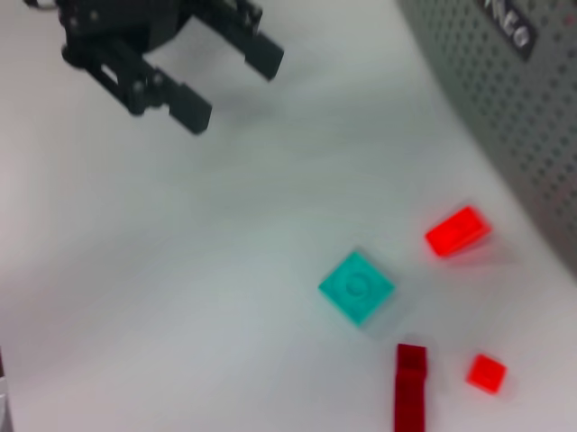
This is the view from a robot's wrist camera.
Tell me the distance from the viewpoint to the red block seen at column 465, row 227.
Approx. 314 mm.
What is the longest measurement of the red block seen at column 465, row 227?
Approx. 32 mm.
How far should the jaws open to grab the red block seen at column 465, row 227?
Approx. 18 mm.
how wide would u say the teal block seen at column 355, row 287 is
Approx. 32 mm.
